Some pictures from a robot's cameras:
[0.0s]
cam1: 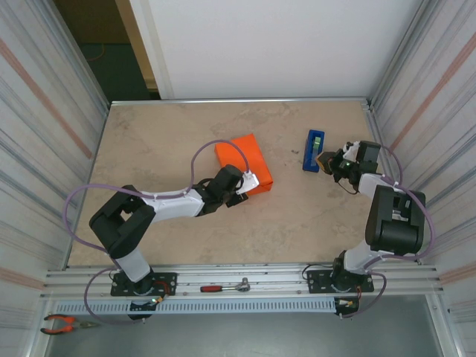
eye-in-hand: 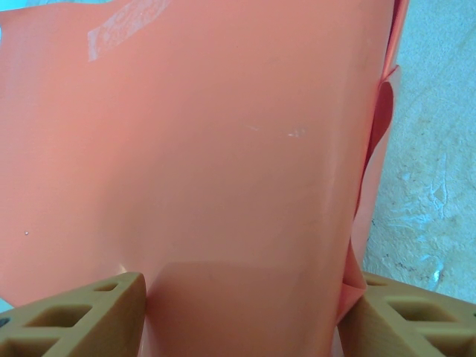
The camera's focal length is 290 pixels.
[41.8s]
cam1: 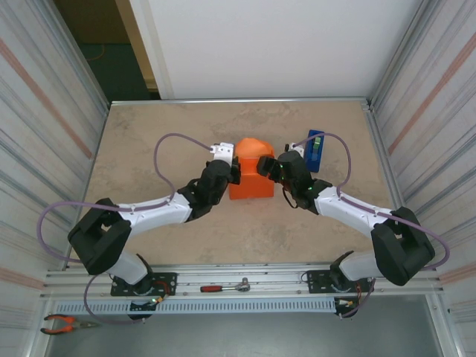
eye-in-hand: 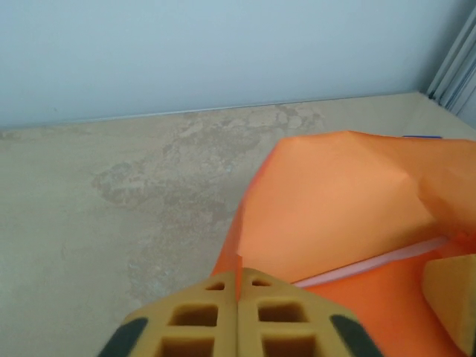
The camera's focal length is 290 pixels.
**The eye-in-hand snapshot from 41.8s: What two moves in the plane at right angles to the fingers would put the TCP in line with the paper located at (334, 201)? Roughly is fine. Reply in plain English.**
For the TCP to aim directly at the paper located at (334, 201), the required in-plane correction is 43 mm right and 6 mm up.

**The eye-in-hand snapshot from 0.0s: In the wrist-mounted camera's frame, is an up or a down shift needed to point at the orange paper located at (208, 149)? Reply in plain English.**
From the wrist cam's viewpoint, getting the tool on the orange paper located at (208, 149) means going up.

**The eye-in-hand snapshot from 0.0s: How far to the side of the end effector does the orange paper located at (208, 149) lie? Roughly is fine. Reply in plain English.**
Lining my fingers up with the orange paper located at (208, 149) takes a sideways move of 9 mm left.

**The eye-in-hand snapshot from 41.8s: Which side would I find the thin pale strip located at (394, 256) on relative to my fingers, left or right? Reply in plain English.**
Compared with the jaws, the thin pale strip located at (394, 256) is off to the right.

